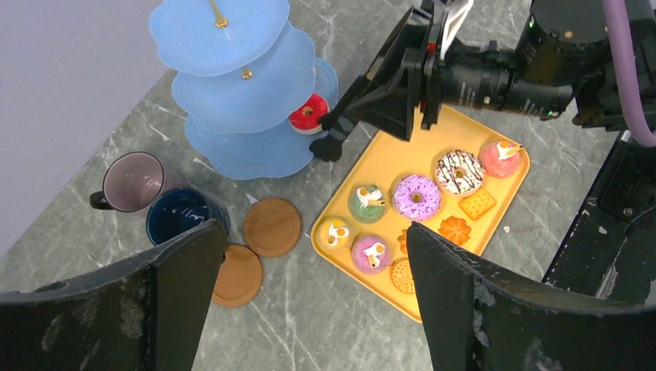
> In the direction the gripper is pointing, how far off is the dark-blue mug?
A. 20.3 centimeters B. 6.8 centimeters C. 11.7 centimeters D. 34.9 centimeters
A
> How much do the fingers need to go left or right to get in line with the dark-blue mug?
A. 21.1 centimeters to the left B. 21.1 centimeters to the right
A
